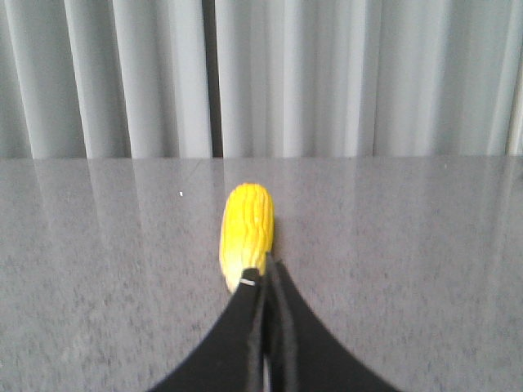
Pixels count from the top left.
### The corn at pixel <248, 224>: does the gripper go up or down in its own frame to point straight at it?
Down

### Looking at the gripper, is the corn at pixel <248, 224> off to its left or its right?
Left!

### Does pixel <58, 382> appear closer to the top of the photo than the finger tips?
No

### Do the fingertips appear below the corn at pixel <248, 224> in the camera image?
Yes

